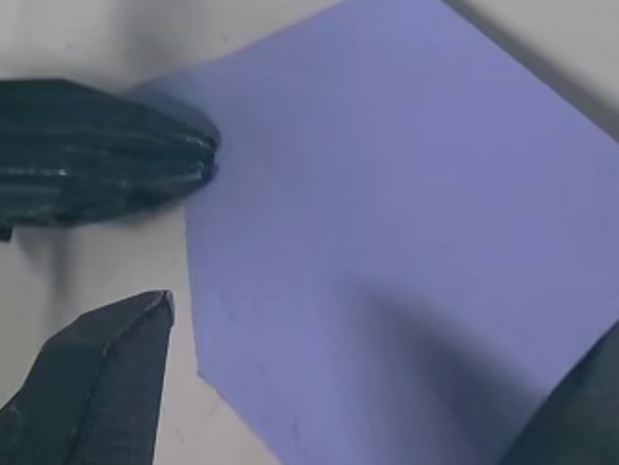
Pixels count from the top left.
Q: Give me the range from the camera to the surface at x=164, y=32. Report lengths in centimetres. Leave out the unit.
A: 21.7
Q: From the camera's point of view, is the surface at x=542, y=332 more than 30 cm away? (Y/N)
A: N
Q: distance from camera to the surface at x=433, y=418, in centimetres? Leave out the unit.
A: 11.0
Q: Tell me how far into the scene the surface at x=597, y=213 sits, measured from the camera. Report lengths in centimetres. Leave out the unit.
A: 10.3
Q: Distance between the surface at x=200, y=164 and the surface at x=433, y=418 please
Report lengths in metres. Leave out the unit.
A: 0.086
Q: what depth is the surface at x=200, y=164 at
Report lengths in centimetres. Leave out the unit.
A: 17.1
